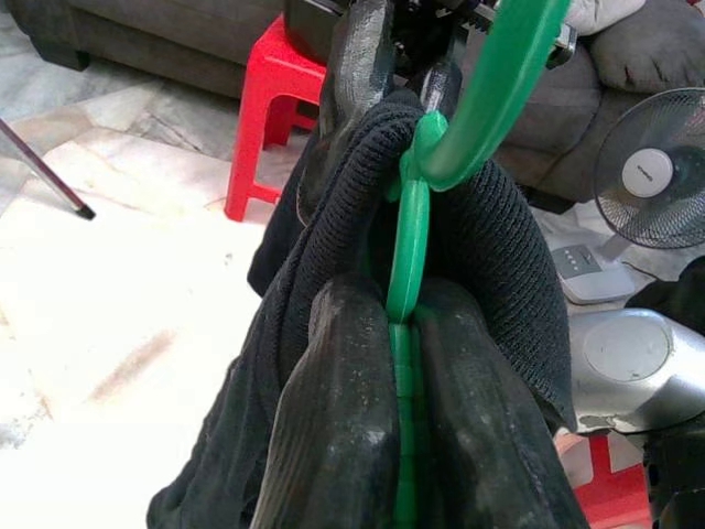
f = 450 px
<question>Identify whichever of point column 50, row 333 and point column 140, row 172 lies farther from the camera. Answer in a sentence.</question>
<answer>Point column 140, row 172 is more distant.</answer>
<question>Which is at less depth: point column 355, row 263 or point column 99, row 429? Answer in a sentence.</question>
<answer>Point column 355, row 263 is nearer the lens.</answer>
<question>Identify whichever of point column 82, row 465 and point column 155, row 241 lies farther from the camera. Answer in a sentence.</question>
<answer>I think point column 155, row 241.</answer>
